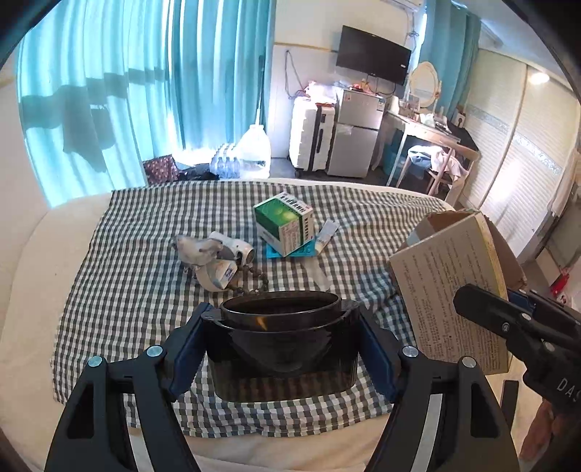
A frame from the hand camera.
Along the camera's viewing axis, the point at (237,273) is 16.0 in out.
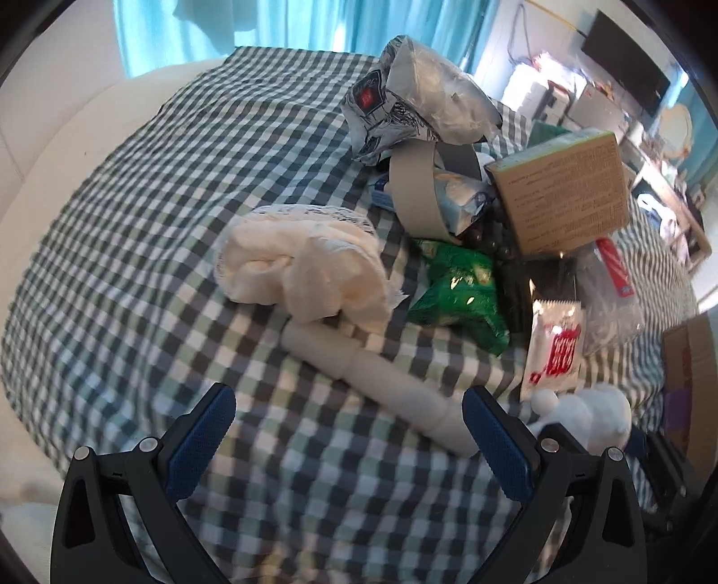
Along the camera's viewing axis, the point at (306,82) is 10.0 in out.
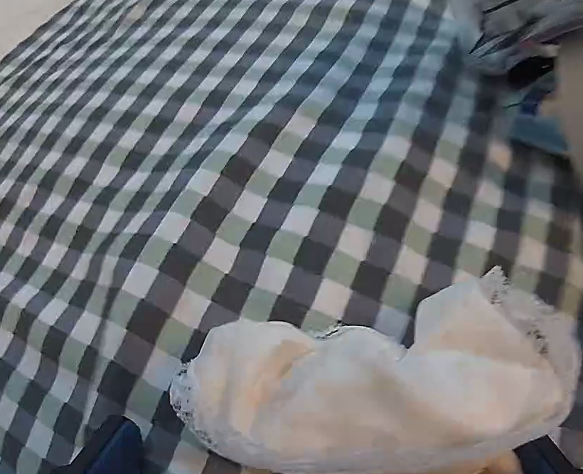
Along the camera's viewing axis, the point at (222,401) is 3.3 in out.
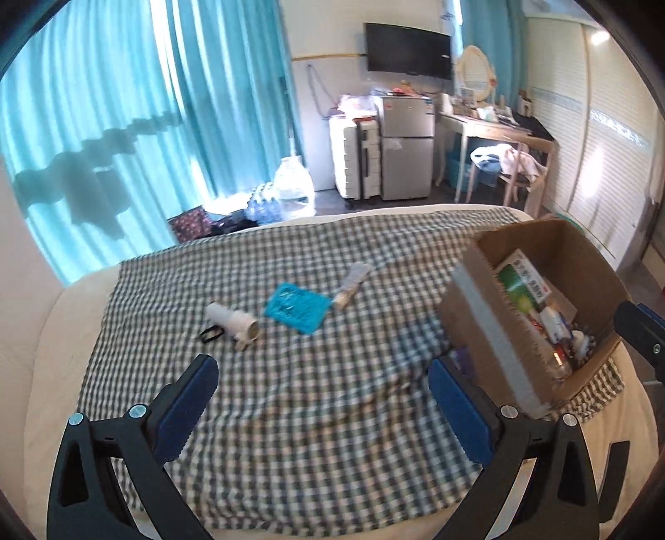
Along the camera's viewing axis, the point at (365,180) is 65.9 in out.
